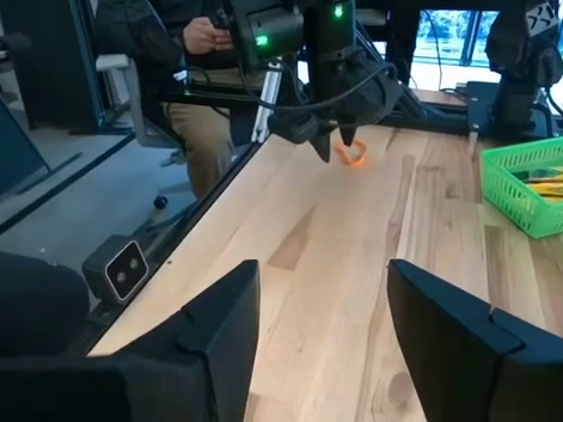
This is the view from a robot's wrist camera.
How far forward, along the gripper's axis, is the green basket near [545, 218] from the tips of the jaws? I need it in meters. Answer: Approx. 0.268m.
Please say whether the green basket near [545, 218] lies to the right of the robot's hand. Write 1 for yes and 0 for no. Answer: 1
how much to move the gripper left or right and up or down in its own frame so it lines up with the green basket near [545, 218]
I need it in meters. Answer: 0.245m to the right; 0.093m down.
